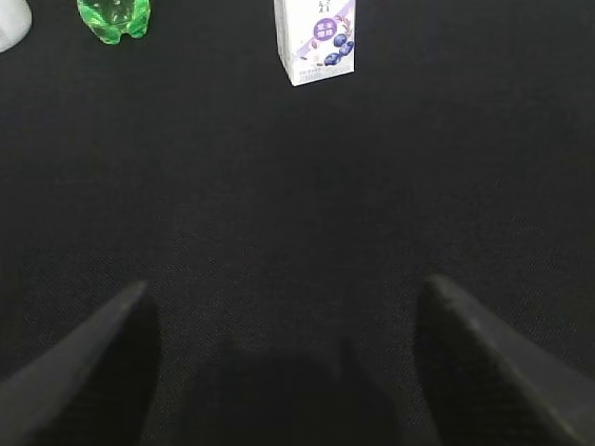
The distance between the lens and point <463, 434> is 96 mm.
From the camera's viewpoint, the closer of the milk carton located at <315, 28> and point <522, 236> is point <522, 236>.
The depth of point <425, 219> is 318 mm.
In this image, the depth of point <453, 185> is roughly 330 mm.
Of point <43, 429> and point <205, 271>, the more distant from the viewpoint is point <205, 271>.
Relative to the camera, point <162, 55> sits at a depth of 427 mm.
